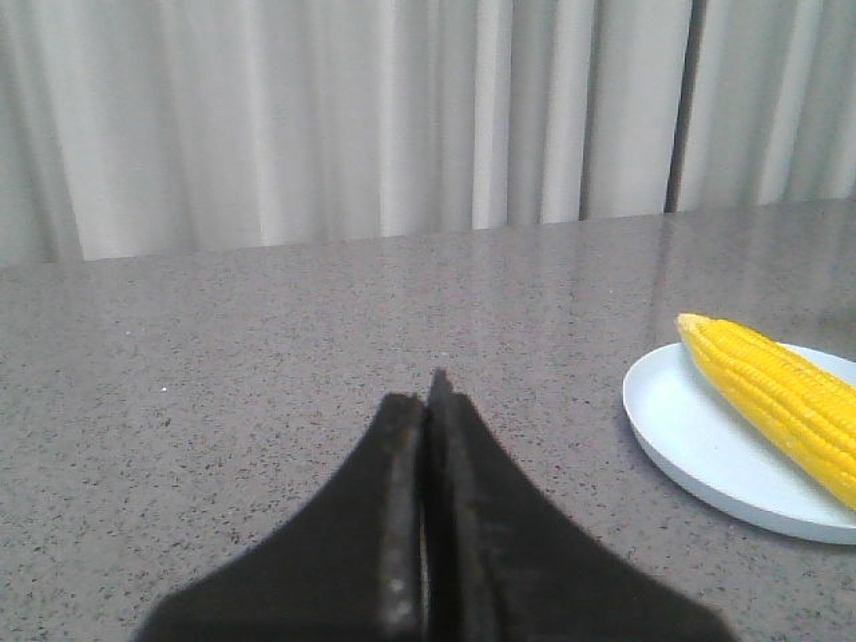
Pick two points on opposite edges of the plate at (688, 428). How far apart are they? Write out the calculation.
Actual size ≈ 14.1 cm
Edge pixels: (632, 368), (808, 539)
Size in the image = √((808 - 632)² + (539 - 368)²) = 245 px
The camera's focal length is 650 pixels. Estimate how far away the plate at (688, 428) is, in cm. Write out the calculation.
Depth = focal length × actual size / size in the image = 650 × 14.1 / 245 = 37.4 cm
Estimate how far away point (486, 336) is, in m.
0.523
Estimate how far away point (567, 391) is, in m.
0.448
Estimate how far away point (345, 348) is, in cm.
50.8
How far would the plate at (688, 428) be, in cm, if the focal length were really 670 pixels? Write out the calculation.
Depth = focal length × actual size / size in the image = 670 × 14.1 / 245 = 38.6 cm
